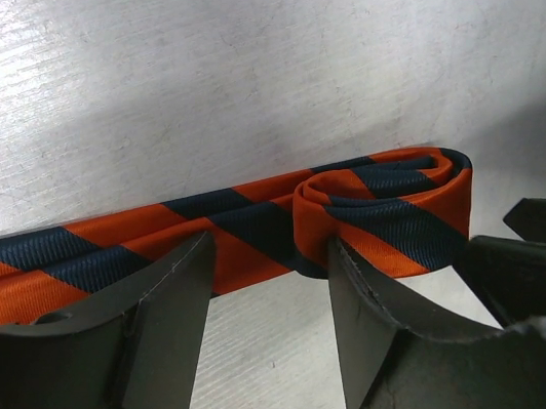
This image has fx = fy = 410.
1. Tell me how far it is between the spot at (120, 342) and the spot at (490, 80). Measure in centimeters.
18.5 centimeters
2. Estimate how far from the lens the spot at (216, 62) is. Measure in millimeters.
Somewhere near 136 millimeters.
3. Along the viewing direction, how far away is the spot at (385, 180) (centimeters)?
Roughly 15.0 centimeters from the viewpoint.
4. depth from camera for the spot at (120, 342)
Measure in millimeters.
The spot at (120, 342) sits about 69 millimeters away.
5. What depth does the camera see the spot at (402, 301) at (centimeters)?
8.4 centimeters from the camera.
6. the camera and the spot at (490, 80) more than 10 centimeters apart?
Yes
